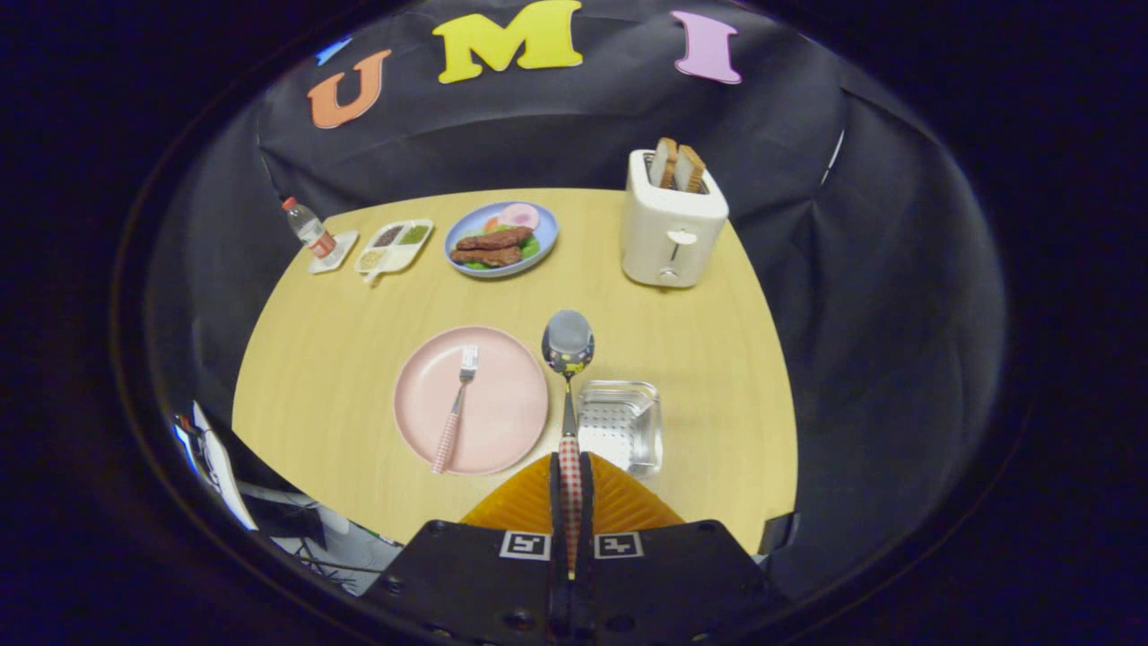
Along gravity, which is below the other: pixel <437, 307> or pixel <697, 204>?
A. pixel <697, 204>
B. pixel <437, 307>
B
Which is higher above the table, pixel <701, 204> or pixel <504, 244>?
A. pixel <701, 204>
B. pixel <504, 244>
A
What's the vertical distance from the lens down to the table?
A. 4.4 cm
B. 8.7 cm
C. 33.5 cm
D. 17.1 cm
C
